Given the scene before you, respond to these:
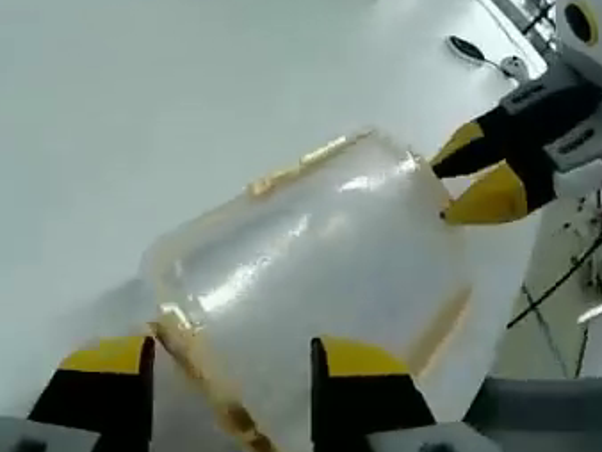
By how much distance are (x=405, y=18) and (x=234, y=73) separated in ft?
1.35

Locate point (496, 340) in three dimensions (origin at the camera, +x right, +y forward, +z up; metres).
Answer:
(0.186, 0.311, -0.113)

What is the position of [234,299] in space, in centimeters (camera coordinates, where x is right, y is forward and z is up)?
(-2.2, 12.6, -2.6)

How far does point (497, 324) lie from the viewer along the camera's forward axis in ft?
1.05

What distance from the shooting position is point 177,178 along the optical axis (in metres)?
0.22

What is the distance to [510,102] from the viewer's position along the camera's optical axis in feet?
0.70

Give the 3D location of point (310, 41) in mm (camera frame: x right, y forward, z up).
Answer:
(15, 362, 190)

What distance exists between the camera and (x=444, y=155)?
22.9 centimetres

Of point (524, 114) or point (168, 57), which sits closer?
point (524, 114)

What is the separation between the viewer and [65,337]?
15.2 cm

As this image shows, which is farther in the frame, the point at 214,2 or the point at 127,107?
the point at 214,2

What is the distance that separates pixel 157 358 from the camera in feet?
0.56

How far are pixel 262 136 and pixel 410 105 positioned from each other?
0.708 feet

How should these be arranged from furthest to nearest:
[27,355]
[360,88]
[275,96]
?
[360,88], [275,96], [27,355]

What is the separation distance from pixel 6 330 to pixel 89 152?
0.12m

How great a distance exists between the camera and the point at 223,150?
24.6 centimetres

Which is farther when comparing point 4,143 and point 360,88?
point 360,88

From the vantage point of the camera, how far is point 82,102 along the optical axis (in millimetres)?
204

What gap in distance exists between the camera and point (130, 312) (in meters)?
0.17

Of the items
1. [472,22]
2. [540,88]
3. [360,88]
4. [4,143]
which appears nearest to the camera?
[4,143]

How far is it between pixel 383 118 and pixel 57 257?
31.2 centimetres

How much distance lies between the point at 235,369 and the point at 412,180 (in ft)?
0.45

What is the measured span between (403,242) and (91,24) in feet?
0.89
